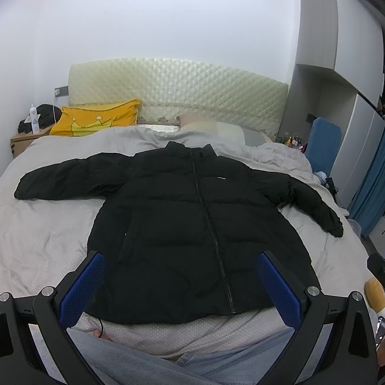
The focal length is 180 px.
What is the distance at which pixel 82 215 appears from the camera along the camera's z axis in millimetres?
479

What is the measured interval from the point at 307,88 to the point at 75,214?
6.397 feet

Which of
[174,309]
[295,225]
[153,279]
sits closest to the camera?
[174,309]

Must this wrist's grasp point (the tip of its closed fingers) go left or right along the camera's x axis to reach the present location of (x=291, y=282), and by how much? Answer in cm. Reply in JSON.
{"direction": "right", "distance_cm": 6.1}

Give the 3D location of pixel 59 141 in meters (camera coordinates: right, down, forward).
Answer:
(-0.792, -0.320, 0.848)

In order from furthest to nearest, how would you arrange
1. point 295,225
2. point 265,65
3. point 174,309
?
1. point 265,65
2. point 295,225
3. point 174,309

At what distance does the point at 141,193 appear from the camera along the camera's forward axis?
544mm

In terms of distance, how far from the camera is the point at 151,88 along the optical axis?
118.5 centimetres

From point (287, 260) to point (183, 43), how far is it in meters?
1.507

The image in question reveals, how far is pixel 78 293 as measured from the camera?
6.8 cm

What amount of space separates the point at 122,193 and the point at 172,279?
0.325 metres

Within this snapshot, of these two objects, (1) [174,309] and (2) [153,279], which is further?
(2) [153,279]

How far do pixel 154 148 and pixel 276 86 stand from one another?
1200 mm

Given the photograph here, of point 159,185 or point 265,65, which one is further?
point 265,65

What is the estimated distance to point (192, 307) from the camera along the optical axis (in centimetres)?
29.0

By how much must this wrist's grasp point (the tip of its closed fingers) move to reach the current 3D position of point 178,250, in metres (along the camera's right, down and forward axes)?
(-0.021, 0.089, 0.259)

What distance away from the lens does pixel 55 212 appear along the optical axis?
1.536ft

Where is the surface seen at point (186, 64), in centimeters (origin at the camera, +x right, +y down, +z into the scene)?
(-2.8, -95.6, 111.3)

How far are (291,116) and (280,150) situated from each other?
2.110 ft

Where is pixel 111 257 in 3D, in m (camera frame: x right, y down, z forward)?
(-0.175, 0.140, 0.350)

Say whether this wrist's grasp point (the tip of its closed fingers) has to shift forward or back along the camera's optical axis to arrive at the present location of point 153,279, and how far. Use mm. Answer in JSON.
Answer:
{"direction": "forward", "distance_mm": 192}

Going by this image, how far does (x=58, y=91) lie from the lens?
3.631ft

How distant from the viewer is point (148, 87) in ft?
3.870

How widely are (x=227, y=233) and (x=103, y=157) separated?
1.678 ft

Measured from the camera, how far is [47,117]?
1.076 metres

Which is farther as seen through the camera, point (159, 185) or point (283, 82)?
point (283, 82)

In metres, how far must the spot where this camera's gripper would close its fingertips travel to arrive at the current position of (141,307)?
0.236
